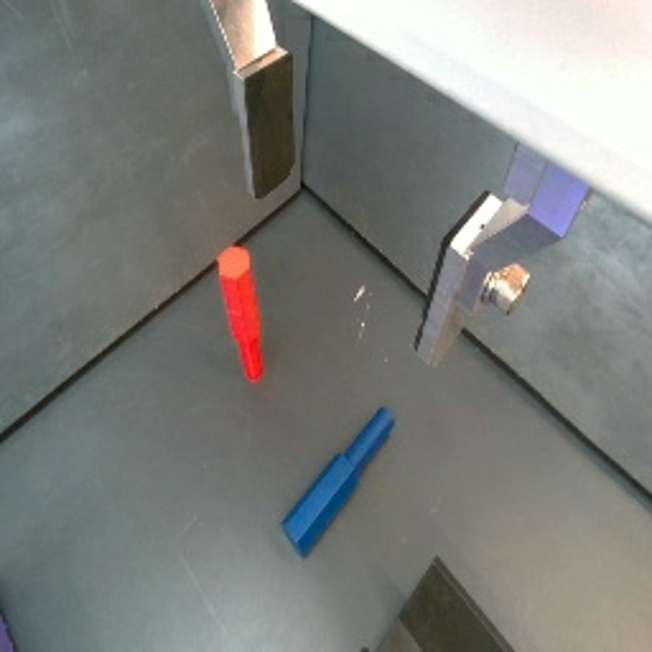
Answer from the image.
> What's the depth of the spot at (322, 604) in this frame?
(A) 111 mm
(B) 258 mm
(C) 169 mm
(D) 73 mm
B
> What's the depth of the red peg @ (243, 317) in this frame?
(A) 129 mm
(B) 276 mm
B
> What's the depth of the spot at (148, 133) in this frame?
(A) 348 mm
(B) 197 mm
A
